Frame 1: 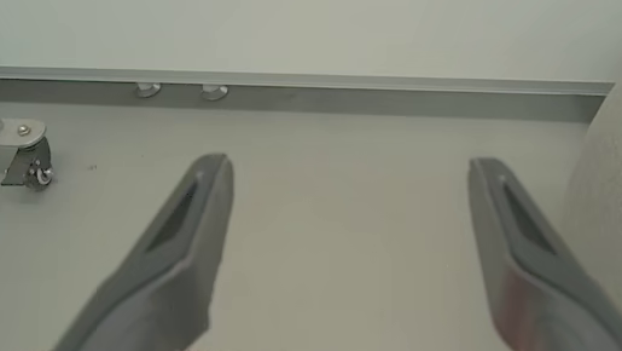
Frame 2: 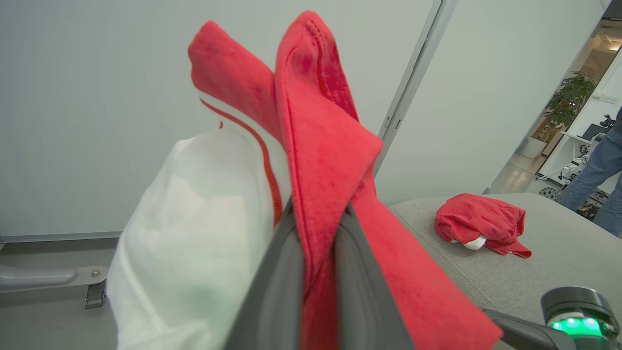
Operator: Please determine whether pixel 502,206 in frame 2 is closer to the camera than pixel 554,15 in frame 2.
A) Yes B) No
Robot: A
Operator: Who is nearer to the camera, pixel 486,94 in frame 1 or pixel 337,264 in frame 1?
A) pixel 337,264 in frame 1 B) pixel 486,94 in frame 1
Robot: A
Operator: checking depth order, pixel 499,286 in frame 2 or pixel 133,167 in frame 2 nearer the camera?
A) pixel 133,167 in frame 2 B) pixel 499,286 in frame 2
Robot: B
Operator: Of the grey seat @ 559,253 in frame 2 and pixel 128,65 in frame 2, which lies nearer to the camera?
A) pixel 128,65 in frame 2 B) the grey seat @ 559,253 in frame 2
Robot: A
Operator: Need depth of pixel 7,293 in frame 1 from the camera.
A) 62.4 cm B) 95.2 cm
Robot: A
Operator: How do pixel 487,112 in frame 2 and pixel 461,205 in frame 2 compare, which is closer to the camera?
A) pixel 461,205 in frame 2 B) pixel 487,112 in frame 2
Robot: A
